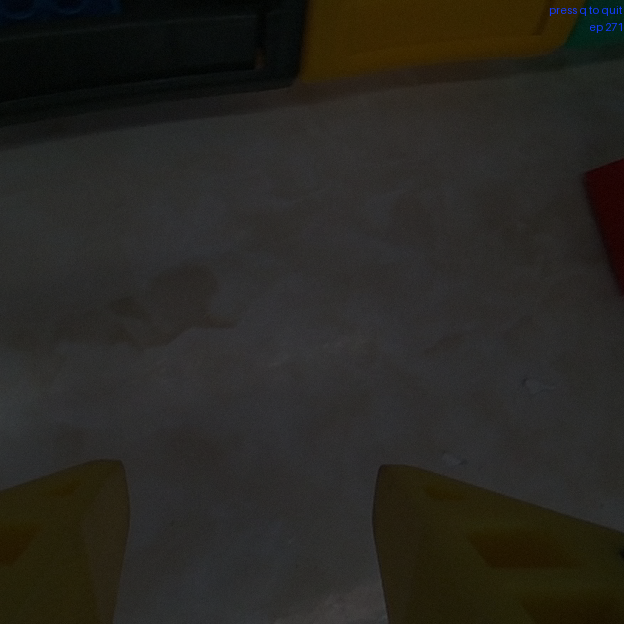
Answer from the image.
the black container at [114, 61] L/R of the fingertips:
left
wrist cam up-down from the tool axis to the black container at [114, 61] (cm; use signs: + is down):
-5.9
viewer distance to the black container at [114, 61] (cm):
17.3
